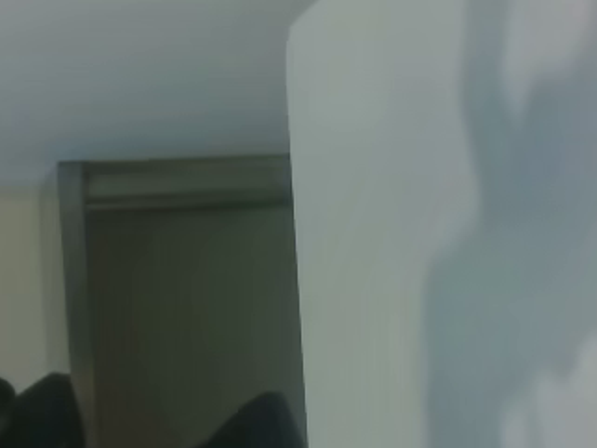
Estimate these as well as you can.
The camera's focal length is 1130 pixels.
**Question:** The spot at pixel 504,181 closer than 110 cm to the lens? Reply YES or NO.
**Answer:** YES

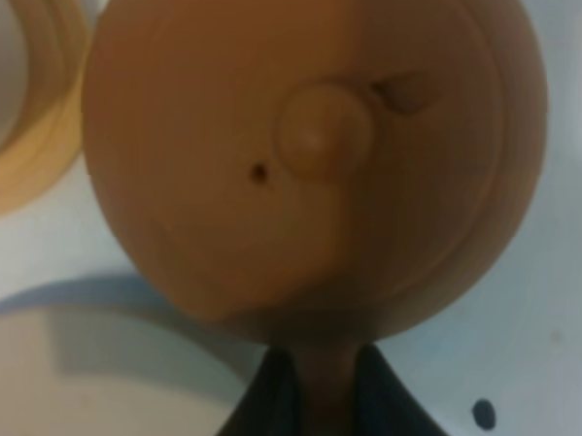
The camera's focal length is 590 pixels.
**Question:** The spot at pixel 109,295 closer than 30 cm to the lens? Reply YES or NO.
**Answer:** YES

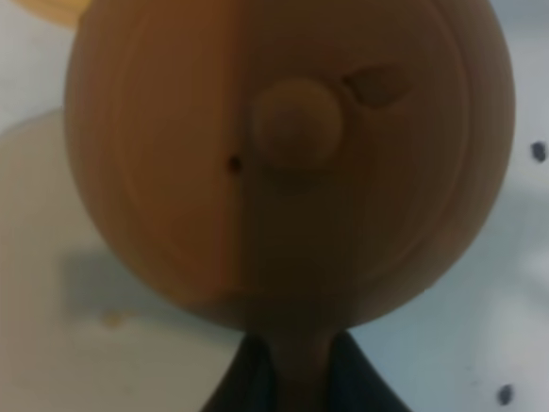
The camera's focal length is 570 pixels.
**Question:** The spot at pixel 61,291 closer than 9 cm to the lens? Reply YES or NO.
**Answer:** NO

